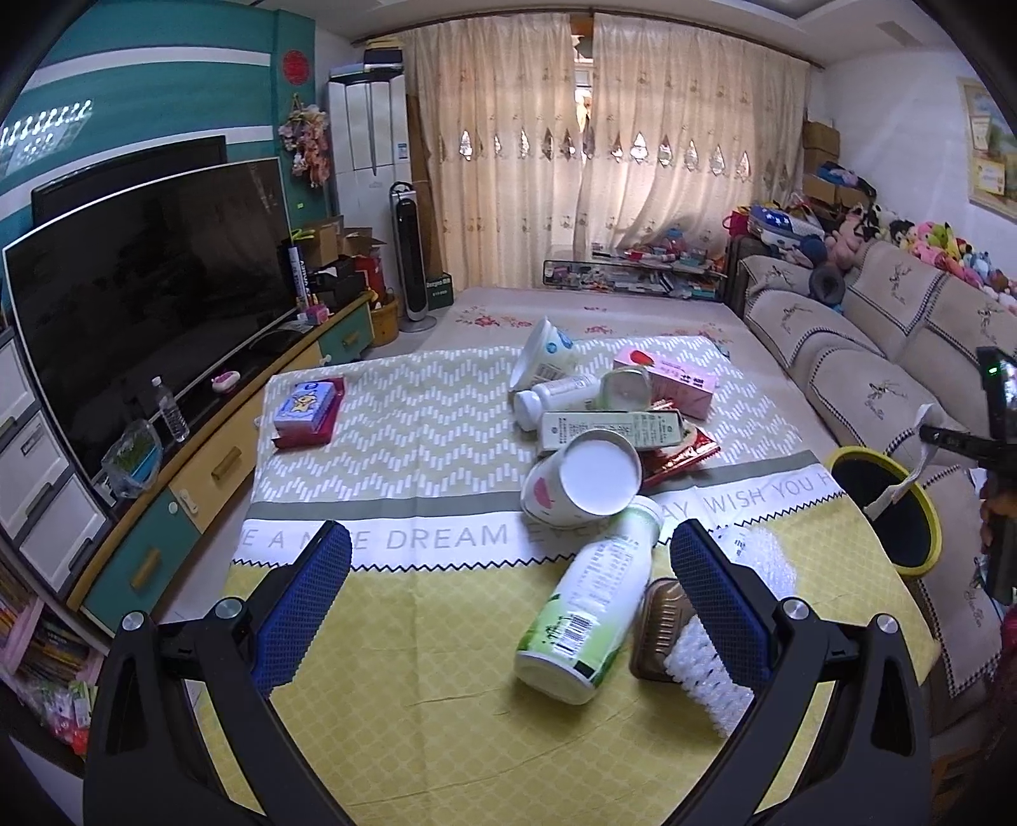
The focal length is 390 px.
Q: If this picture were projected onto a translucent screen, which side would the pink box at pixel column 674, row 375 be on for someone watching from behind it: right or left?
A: left
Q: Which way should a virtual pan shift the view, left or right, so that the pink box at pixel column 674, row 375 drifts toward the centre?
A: right
